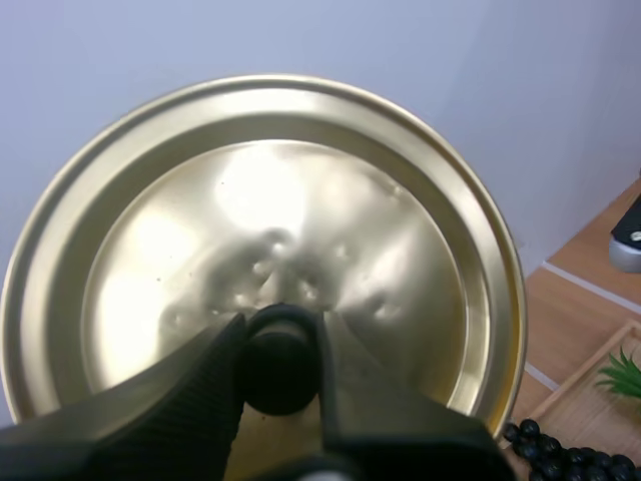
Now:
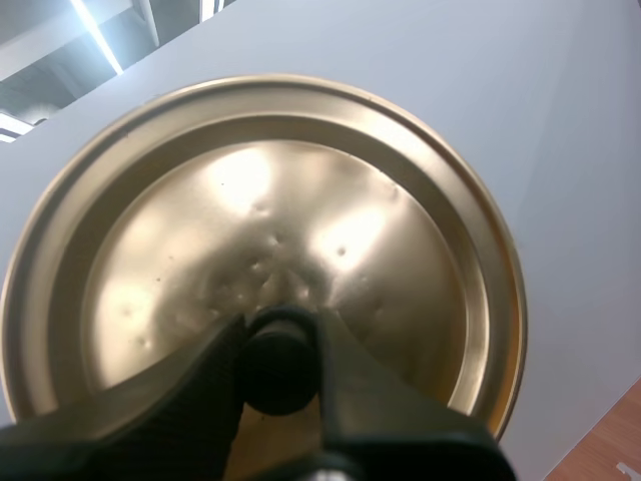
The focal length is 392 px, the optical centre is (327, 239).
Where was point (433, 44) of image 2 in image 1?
out of view
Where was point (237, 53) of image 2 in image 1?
out of view
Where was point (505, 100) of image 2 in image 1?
out of view
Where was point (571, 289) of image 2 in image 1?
[500, 167]
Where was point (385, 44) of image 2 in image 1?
out of view
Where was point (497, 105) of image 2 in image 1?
out of view
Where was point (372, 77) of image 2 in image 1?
out of view
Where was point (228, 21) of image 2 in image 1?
out of view
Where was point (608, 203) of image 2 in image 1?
[562, 69]
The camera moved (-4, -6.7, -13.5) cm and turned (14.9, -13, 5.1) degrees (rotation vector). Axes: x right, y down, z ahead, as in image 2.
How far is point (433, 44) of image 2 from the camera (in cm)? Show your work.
Same point in image 1: out of view, so can't triangulate
Depth by eye ≈ 46.1 cm
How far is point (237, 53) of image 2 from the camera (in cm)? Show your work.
Same point in image 1: out of view, so can't triangulate
Depth by eye ≈ 39.6 cm
